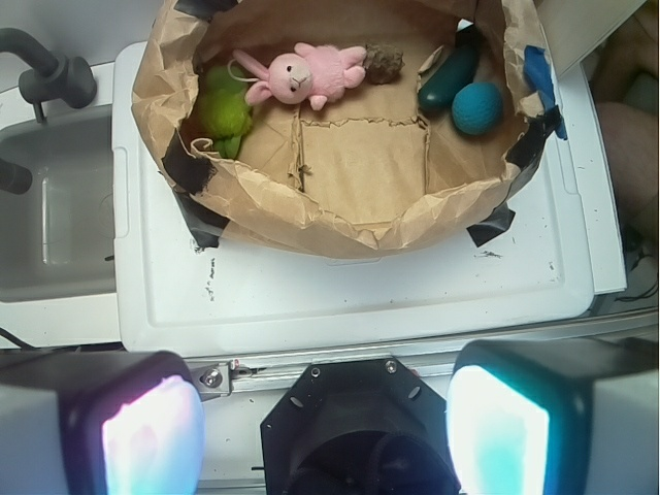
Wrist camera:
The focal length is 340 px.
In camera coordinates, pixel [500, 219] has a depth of 28.2 centimeters.
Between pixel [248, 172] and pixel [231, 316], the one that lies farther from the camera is pixel [231, 316].
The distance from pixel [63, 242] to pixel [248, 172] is 29.2 centimeters.
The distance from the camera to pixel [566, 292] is 28.0 centimeters.
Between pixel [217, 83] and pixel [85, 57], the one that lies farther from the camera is pixel [85, 57].
